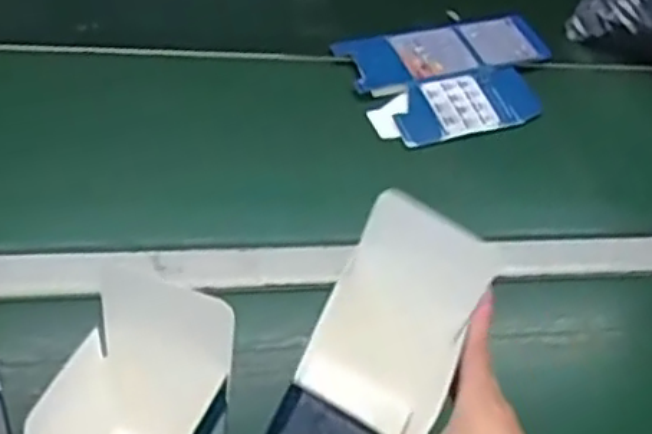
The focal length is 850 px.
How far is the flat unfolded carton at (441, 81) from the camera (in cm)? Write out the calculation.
Opposite edges: (356, 86), (551, 56)
Real size ≈ 21.2 cm
Apparent size = sqrt((551 - 356)^2 + (86 - 56)^2) = 197 px
Depth = focal length * real size / apparent size = 850 * 21.2 / 197 = 91.5 cm
